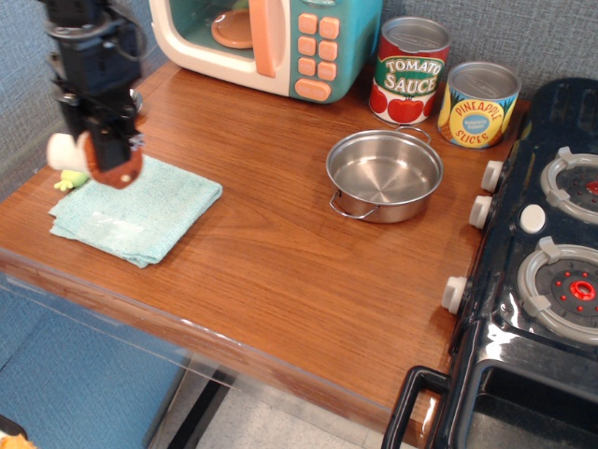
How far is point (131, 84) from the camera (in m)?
0.405
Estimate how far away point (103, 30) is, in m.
0.368
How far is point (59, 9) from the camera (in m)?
0.355
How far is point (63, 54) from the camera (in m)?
0.385
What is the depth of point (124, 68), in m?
0.401
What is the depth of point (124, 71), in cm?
40.3
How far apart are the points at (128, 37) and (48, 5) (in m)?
0.054
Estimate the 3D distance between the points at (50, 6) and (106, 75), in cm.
5.6
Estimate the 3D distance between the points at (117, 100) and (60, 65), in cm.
6.6
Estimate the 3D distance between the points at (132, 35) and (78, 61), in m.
0.042
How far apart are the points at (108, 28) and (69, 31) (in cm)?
2.5
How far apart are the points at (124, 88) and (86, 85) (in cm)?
2.6
